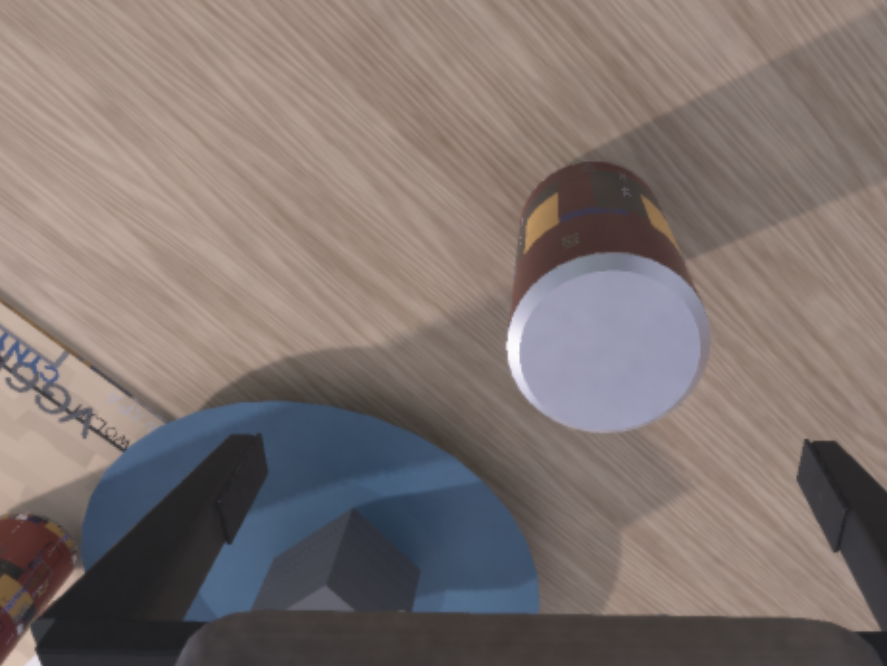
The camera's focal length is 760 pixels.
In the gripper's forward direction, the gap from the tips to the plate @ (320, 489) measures 21.0 cm.
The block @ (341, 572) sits 26.9 cm from the gripper's fingertips.
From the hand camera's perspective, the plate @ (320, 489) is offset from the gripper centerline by 17.3 cm down.
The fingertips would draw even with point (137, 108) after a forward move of 21.5 cm.
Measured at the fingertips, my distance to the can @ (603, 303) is 9.3 cm.
